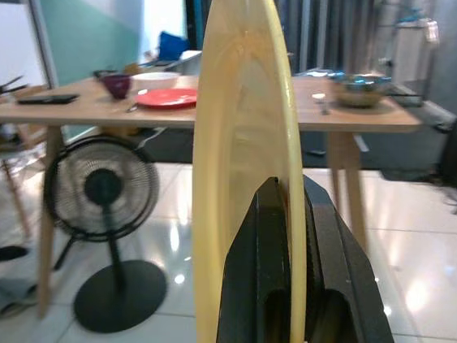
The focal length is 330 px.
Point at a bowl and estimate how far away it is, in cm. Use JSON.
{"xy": [363, 90], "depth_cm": 87.9}
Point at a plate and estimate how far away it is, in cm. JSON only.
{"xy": [171, 98], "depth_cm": 93.1}
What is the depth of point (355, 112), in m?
0.860
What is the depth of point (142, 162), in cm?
102.5
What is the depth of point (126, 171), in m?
1.024
